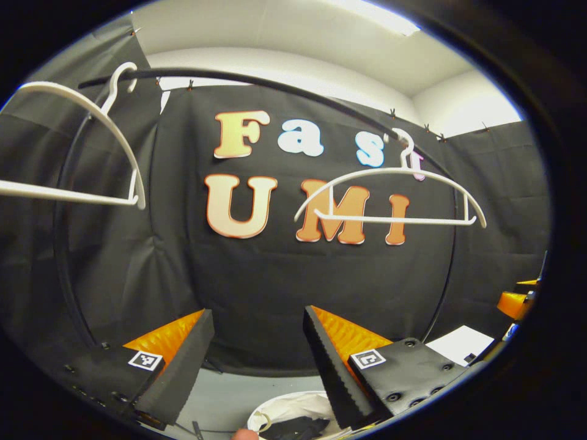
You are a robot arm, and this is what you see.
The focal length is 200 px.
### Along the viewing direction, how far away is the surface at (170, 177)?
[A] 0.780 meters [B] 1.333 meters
A

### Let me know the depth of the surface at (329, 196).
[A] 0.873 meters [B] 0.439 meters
A

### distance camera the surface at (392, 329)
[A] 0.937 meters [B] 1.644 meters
A

